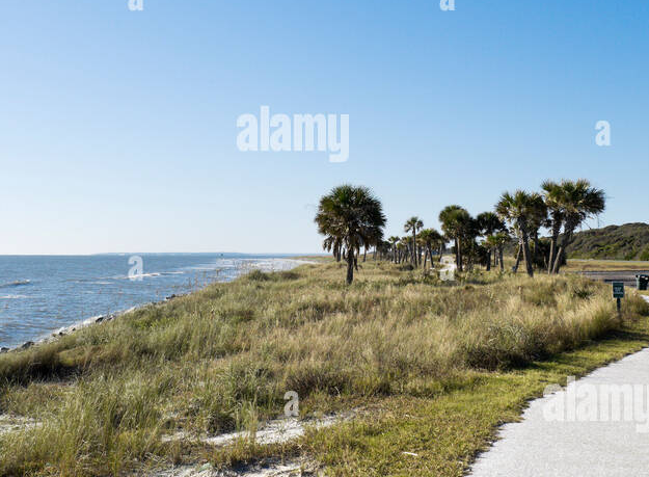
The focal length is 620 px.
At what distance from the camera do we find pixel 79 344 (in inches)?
646

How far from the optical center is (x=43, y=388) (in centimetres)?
1238

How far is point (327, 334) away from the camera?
51.8 ft

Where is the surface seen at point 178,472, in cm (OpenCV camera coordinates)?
(-172, 268, 742)

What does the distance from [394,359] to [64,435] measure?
655cm

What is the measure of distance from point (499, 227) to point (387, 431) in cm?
6205

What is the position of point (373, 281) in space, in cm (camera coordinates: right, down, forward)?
(298, 261, 4017)

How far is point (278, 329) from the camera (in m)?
17.0

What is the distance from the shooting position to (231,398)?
10.2 metres

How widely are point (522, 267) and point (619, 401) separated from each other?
51438mm

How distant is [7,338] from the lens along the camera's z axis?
79.1 ft

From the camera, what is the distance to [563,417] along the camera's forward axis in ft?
31.4

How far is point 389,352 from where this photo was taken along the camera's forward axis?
42.5 feet

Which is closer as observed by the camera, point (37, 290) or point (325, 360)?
point (325, 360)

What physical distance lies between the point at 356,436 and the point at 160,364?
684 centimetres

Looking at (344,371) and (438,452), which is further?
(344,371)

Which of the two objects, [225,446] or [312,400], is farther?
[312,400]

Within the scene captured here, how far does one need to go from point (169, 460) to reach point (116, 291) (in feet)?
165

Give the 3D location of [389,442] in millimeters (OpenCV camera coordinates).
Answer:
(777, 2472, 7969)

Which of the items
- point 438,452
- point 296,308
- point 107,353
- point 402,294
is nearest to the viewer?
point 438,452

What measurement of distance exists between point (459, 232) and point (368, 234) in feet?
60.0

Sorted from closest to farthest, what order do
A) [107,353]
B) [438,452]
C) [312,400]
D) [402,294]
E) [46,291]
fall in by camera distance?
1. [438,452]
2. [312,400]
3. [107,353]
4. [402,294]
5. [46,291]

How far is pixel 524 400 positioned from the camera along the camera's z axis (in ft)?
34.8
